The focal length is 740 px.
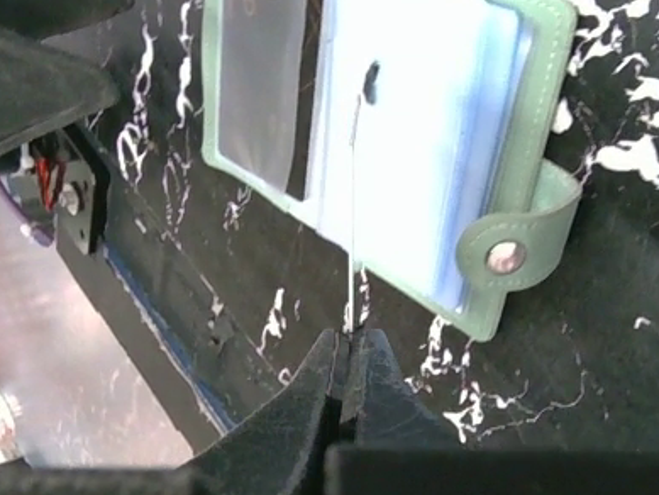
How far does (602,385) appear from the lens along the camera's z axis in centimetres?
20.0

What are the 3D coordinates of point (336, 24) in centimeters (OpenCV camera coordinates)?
(0.3, -7.0, 23.1)

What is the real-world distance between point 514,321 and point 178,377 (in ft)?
0.825

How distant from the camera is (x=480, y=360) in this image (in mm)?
235

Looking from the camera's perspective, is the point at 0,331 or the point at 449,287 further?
the point at 0,331

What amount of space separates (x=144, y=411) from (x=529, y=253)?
35.6 cm

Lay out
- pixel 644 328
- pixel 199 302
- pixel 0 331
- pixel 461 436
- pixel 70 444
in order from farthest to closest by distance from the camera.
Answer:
pixel 0 331, pixel 70 444, pixel 199 302, pixel 461 436, pixel 644 328

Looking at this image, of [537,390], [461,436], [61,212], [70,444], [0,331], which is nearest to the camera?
[537,390]

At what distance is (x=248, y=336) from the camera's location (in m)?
0.351

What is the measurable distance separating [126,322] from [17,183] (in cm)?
17.4

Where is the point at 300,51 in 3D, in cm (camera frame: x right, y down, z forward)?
(-0.9, -6.6, 25.1)

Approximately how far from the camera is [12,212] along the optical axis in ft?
1.860

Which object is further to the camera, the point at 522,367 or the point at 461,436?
the point at 461,436

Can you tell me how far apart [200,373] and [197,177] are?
0.116 meters

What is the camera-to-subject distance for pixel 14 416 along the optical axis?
783 millimetres

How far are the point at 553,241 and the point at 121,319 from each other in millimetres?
338

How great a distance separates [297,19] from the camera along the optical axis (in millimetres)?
248

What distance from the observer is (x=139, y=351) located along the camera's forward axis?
1.500 feet

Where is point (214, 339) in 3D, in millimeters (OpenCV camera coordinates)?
(-58, 47, 379)

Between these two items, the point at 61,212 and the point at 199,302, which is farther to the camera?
the point at 61,212

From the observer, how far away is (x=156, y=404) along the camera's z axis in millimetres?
461

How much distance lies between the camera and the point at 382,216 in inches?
9.50

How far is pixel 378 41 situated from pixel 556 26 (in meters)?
0.057
